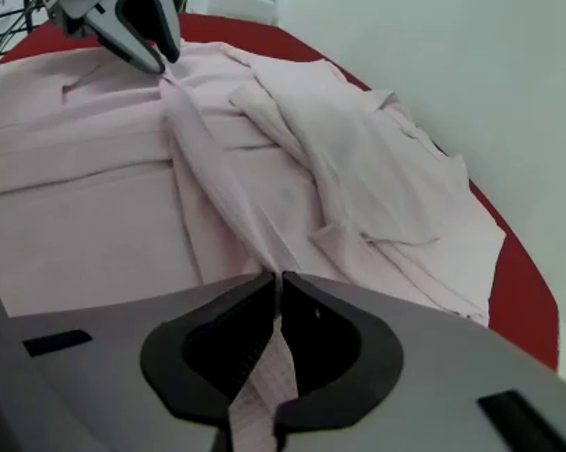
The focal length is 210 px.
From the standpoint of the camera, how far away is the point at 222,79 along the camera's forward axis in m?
0.224

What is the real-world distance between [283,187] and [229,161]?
4.9 cm

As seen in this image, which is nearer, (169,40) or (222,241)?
(222,241)

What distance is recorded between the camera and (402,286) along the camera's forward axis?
6.12 inches

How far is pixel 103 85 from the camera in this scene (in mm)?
149

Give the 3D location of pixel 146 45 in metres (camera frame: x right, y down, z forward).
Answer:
(-0.146, -0.179, 0.139)

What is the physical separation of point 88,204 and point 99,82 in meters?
0.169

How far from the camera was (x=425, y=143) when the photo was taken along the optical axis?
1.109 ft

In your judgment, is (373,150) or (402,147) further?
(402,147)

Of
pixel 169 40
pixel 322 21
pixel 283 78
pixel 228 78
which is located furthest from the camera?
pixel 322 21

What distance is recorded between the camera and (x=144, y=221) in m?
0.118

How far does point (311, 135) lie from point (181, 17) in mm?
587

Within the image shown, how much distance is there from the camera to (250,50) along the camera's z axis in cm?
33.6

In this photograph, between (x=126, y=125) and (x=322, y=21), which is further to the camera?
(x=322, y=21)

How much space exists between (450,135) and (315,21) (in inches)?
21.11

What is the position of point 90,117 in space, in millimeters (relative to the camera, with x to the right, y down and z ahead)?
(-177, -88, 131)

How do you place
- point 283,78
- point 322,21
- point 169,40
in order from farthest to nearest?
point 322,21 > point 283,78 > point 169,40

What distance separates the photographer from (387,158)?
0.236 metres

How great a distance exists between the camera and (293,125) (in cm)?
19.6

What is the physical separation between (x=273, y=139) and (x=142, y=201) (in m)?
0.130

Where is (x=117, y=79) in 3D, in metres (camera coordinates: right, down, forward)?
(-0.193, -0.155, 0.159)

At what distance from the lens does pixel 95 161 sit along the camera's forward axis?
119 millimetres

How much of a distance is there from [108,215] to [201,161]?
0.073 meters
